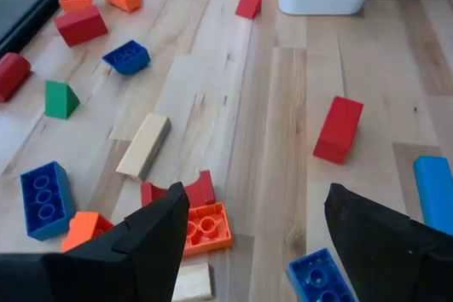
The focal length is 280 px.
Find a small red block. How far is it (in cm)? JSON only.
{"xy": [334, 142], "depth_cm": 25.1}
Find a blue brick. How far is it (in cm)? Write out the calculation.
Position in the image: (128, 58)
Edges: (113, 68), (145, 49)
Size in pixels = √((145 - 113)² + (68 - 49)²) = 37 px
Actual size ≈ 4.5 cm
Depth = focal length × actual size / size in pixels = 280 × 4.5 / 37 = 34.1 cm
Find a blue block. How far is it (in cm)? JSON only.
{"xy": [49, 203], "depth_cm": 23.8}
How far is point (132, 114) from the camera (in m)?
0.32
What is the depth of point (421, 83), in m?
0.33
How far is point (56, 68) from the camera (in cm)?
36.9
